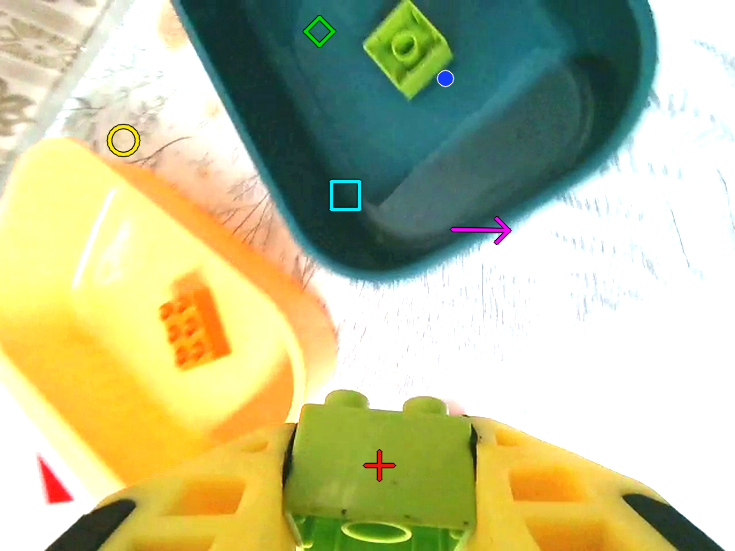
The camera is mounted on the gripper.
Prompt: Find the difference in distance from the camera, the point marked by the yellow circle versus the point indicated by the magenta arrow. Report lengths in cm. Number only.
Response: 9.4

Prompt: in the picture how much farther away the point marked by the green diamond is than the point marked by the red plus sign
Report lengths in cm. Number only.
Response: 19.4

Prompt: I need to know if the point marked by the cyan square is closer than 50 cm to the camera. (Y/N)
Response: Y

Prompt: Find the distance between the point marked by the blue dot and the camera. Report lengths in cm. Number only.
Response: 24.0

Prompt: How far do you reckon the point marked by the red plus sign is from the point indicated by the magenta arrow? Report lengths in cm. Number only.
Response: 19.1

